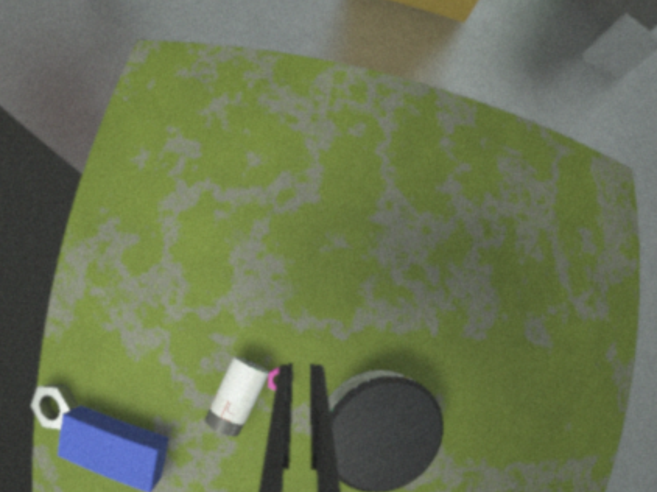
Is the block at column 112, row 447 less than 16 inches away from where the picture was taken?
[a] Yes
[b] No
a
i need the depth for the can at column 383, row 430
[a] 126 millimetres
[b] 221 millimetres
b
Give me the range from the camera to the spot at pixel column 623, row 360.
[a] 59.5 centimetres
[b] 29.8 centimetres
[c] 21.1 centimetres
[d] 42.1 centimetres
b
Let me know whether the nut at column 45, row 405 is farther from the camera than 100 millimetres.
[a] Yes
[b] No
a
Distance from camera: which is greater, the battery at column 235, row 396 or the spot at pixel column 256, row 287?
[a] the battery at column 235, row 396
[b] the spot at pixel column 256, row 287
b
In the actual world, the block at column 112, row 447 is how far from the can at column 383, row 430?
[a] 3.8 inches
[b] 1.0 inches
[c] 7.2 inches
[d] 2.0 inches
c
